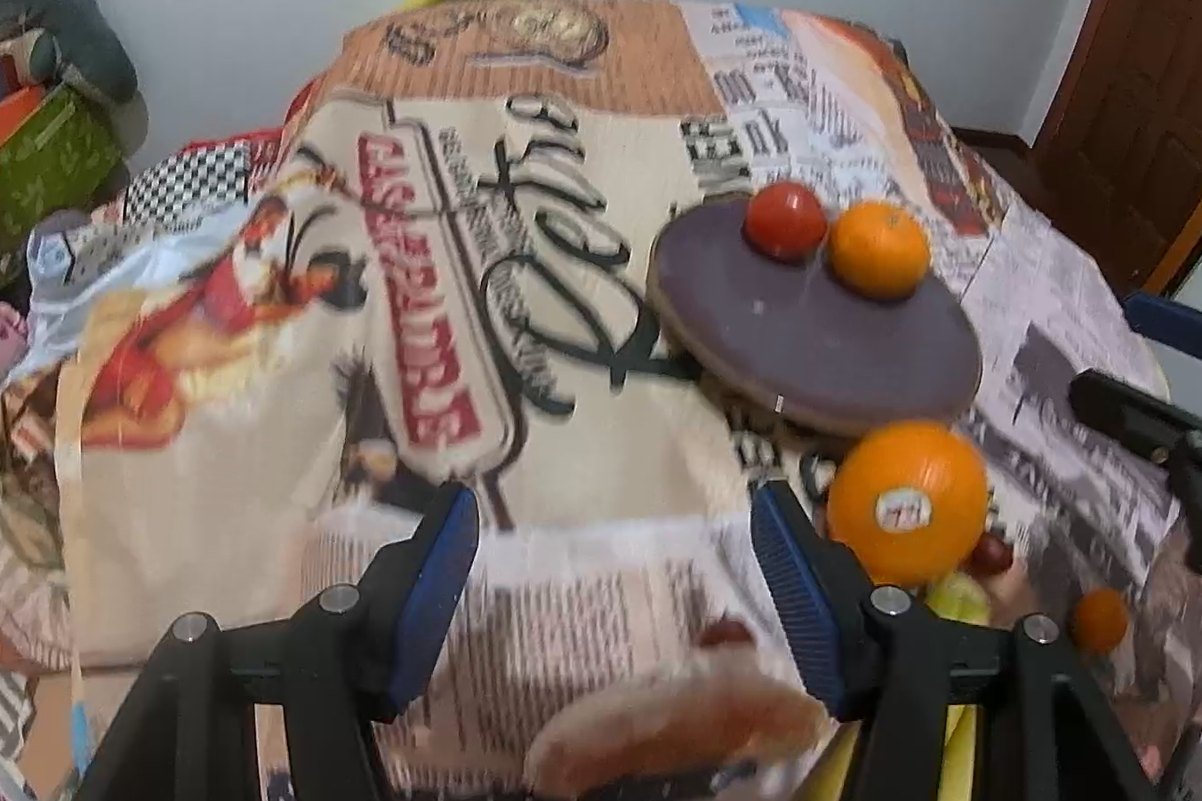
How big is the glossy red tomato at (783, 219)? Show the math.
Real size: about 4.7 cm
Edge pixels: (757, 192), (814, 250)
Apparent size = sqrt((814 - 757)^2 + (250 - 192)^2) = 81 px
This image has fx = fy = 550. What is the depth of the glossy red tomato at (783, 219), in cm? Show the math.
Distance = focal length * real size / apparent size = 550 * 4.7 / 81 = 31.9 cm
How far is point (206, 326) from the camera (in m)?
0.21
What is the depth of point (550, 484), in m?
0.22
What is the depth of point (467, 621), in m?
0.18
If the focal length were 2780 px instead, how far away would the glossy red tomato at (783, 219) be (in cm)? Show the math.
Distance = focal length * real size / apparent size = 2780 * 4.7 / 81 = 161.3 cm
